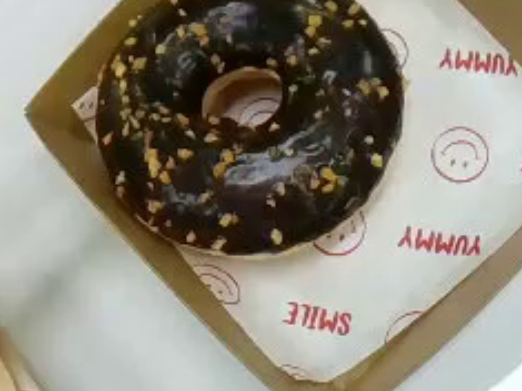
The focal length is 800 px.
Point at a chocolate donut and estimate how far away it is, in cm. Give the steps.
Location: (223, 185)
Opposite edges: (98, 111), (400, 111)
Apparent span = 400 - 98 = 302 px
Real span ≈ 8.9 cm
Depth = focal length × real span / apparent span = 800 × 8.9 / 302 = 23.6 cm
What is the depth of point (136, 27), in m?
0.234
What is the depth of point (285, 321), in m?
0.243
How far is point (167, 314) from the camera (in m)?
0.256
